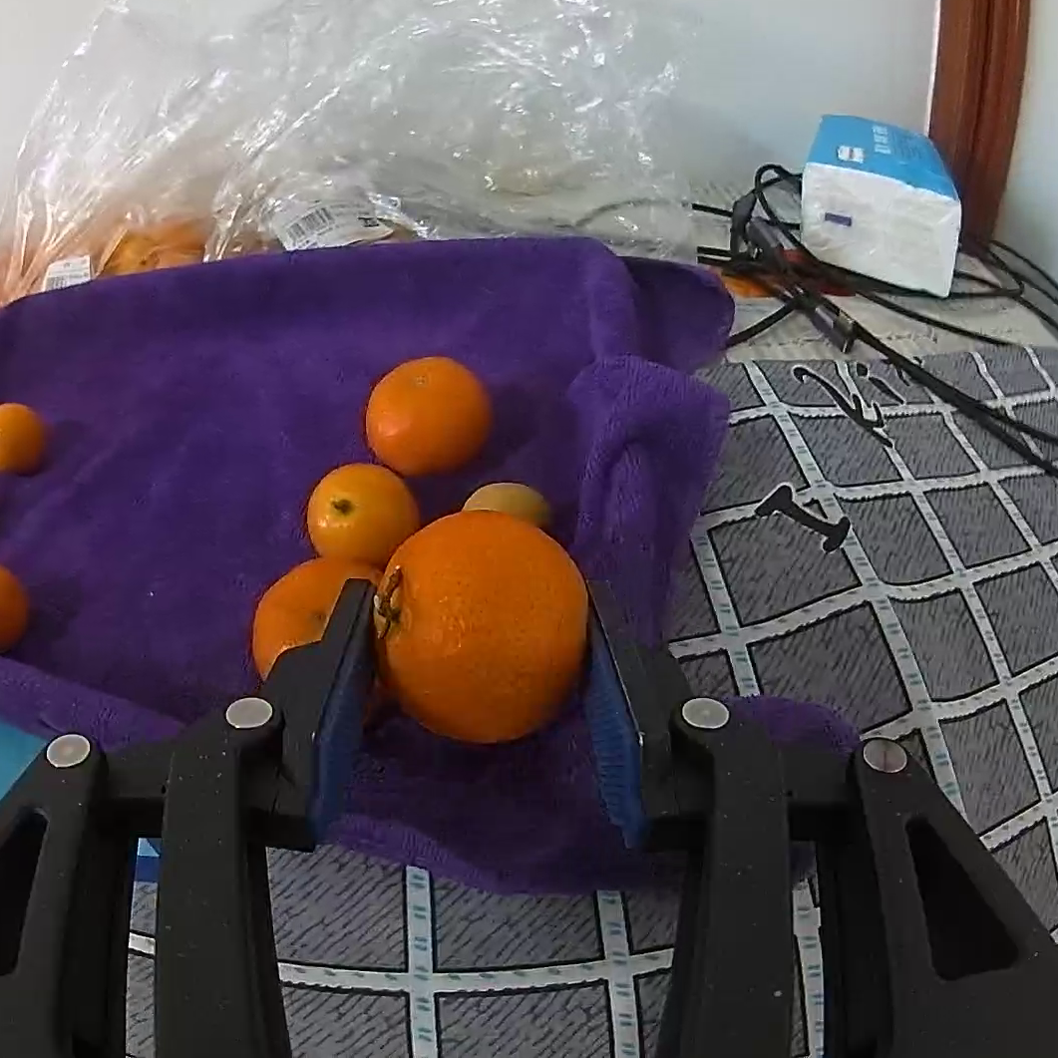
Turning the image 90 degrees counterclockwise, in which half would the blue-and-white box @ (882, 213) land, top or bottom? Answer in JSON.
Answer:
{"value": "top"}
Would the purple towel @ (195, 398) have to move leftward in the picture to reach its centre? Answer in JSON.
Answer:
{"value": "no"}
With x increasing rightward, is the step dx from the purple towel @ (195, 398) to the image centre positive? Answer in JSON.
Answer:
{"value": "yes"}
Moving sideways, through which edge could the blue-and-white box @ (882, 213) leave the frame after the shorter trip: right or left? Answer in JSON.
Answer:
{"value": "right"}
